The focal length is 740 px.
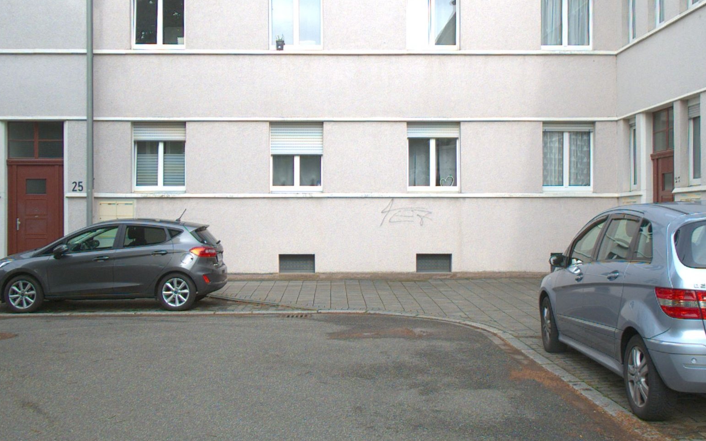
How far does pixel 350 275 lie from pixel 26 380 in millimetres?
9876

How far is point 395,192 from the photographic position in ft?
53.4

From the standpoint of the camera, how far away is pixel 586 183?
1676 cm

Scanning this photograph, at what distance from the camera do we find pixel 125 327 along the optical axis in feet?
33.4

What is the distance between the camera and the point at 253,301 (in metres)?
13.2

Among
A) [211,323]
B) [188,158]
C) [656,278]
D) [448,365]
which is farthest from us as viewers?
[188,158]

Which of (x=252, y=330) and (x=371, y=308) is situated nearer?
(x=252, y=330)

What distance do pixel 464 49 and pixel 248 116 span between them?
497 centimetres

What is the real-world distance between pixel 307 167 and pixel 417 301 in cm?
494

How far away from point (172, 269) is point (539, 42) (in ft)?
31.0

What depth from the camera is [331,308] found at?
12.1m

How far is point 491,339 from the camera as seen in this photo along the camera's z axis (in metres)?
9.34

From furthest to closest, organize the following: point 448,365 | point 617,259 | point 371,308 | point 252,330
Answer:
point 371,308
point 252,330
point 448,365
point 617,259

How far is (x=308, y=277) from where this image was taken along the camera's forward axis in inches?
637

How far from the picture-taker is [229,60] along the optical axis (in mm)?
16093

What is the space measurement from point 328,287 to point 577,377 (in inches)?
324

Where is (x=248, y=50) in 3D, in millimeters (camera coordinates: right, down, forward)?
(-2289, -3552, 16146)

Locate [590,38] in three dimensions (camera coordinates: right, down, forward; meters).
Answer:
(5.32, -3.90, 16.56)

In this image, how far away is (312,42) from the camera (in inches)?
649

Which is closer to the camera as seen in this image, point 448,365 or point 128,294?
point 448,365

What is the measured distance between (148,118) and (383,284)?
617 centimetres

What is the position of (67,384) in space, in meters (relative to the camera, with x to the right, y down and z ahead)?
(-2.58, 1.41, 6.64)

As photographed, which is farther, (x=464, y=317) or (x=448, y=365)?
(x=464, y=317)
